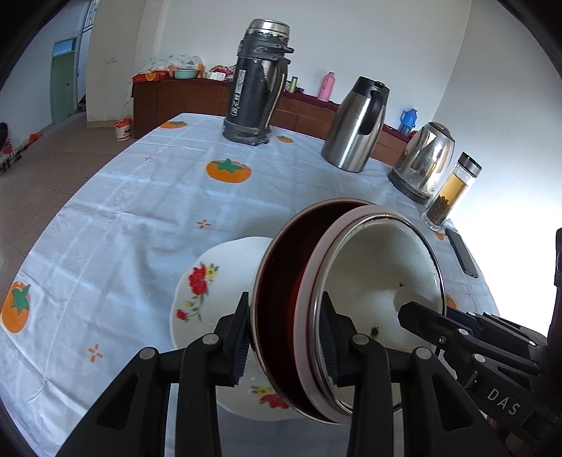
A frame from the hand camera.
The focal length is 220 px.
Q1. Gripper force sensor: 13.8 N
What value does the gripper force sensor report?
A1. The gripper force sensor reports 13.8 N.

Q2. What's the distance from my viewpoint to the spot at 326,395?
A2. It's 7.3cm away.

Q3. Estimate depth: the steel jug located at 354,126.
A3. It's about 46.0cm away.

Q4. Determine whether the point located at 379,268 is located at a distance greater than 20cm from the camera. Return a boolean.
A4. False

Q5. The kettle located at 423,161 and the black thermos located at 258,84: which is further from the camera?
A5. The kettle is farther.

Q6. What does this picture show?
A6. A black gripper holds round, bowl-like dishware with a pale inside above a table with a patterned cloth, a floral plate, several flasks and jugs, and a phone.

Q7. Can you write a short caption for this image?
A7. A robotic gripper handles dishware at a table set with flasks and a floral plate.

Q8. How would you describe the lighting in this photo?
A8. The room is brightly and fairly evenly lit.

